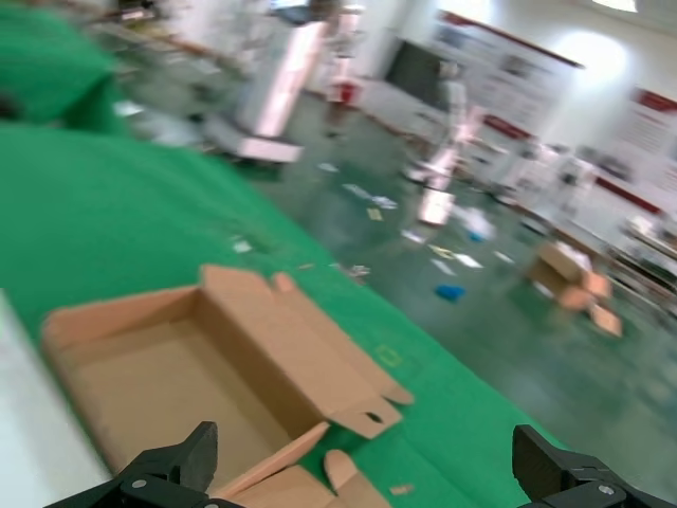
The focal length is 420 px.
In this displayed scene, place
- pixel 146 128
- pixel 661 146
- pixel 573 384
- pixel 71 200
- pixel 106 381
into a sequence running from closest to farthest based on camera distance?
1. pixel 106 381
2. pixel 71 200
3. pixel 573 384
4. pixel 146 128
5. pixel 661 146

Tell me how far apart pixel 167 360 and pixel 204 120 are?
3776 millimetres

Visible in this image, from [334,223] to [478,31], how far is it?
4006mm

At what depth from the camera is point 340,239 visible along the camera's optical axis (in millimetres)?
3007

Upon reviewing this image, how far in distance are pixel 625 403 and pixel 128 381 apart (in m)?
3.414

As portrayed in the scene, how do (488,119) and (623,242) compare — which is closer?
(623,242)

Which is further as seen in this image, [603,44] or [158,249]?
[603,44]

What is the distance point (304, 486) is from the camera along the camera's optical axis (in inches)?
16.09

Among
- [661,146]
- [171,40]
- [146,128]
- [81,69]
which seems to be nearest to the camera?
[81,69]

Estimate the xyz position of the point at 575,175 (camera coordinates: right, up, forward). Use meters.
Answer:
(3.030, 1.052, 5.297)

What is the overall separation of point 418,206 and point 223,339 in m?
4.216

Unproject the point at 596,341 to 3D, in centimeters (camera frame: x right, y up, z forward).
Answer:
(225.5, -74.6, 362.7)

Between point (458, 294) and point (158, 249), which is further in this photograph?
point (458, 294)

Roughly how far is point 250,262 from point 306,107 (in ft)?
18.960

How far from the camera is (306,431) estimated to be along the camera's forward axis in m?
0.457

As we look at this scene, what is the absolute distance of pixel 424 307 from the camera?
106.14 inches

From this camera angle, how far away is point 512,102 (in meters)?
5.461

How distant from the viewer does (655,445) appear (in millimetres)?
2536

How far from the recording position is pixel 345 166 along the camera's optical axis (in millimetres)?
4707

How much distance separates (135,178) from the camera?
805 mm

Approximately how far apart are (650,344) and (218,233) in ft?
15.538

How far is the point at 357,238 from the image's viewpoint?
317.4 cm

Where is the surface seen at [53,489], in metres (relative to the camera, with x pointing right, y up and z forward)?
(-0.223, -0.181, 0.318)
